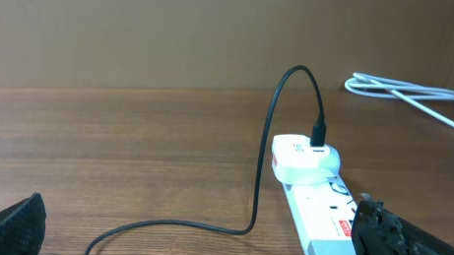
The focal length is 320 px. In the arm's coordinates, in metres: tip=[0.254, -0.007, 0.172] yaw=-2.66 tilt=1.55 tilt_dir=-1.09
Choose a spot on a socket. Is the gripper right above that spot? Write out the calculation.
Socket: at (320, 207)
Going straight down, the gripper lands: below the image
Gap right in the image ~ 0.121 m
Gap up in the image ~ 0.171 m
Image right, in the arm's axes = (cos(yaw), sin(yaw)) = (cos(-2.66), sin(-2.66)) = (-0.886, -0.463)
Image up, in the arm's axes = (-sin(yaw), cos(yaw)) = (0.463, -0.886)
Move = gap right * image right + gap up * image up = 0.121 * (-0.886, -0.463) + 0.171 * (0.463, -0.886) = (-0.028, -0.208) m
Goal = tip + move = (0.254, -0.007) + (-0.028, -0.208) = (0.226, -0.215) m
Length of the move = sqrt((-0.028)**2 + (-0.208)**2) = 0.210 m
Lined up (within 0.02 m)? 0.210 >= 0.02, so no
